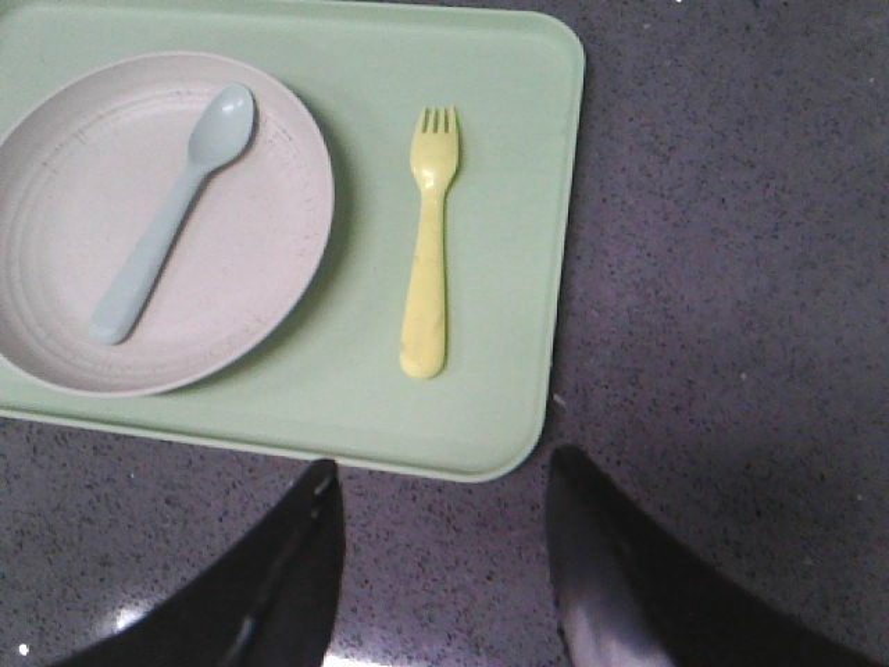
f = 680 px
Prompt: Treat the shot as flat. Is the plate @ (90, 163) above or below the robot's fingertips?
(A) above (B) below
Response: (A) above

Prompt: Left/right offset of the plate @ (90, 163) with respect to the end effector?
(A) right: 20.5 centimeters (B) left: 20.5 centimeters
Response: (B) left: 20.5 centimeters

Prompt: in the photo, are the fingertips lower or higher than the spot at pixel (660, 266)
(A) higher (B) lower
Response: (B) lower

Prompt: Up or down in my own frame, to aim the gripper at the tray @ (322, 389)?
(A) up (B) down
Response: (B) down

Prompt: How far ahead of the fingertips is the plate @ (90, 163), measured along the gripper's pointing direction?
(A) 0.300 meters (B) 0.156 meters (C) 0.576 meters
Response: (A) 0.300 meters

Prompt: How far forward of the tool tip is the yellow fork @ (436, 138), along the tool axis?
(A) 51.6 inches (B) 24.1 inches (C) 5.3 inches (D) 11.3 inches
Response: (D) 11.3 inches

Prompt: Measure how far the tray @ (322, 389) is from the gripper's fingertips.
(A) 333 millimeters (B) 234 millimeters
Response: (B) 234 millimeters

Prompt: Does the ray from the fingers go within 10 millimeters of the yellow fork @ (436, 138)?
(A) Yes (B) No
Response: (B) No

